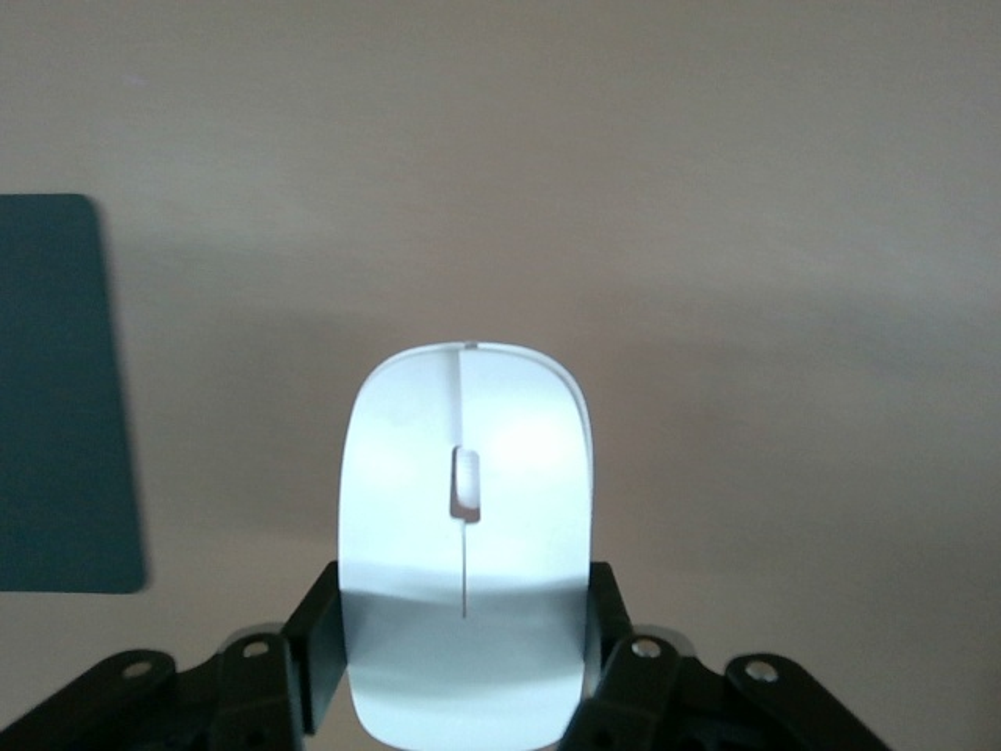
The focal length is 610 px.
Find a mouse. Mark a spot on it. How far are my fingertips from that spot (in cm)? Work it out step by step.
Where the fingertips would meet: at (467, 611), depth ~ 16.4 cm
Mouse: at (463, 512), depth ~ 14.1 cm
Forward = object depth - fingertip depth = 14.1 - 16.4 = -2.3 cm
Right of the fingertips ~ 0.1 cm
Down from the fingertips ~ -3.2 cm
Distance = sqrt(forward**2 + right**2 + down**2) = sqrt((-2.3)**2 + 0.1**2 + (-3.2)**2) = 3.9 cm
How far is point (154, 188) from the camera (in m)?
0.283
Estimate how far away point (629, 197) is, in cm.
27.7
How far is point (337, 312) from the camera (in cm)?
29.2
